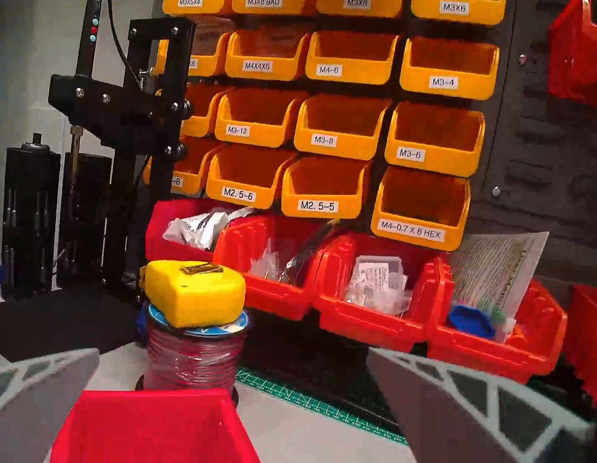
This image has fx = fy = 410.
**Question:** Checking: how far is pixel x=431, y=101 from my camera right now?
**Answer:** 49.3 centimeters

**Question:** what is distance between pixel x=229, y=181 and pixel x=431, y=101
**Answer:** 25.8 centimeters

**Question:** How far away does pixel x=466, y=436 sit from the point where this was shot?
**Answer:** 7.5 centimeters

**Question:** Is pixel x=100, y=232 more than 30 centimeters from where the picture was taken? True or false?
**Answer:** true

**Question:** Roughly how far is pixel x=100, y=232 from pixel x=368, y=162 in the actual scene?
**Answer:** 36.3 centimeters

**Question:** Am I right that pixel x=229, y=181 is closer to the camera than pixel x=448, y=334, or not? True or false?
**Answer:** false

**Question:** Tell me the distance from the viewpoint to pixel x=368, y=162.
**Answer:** 46.7 centimeters

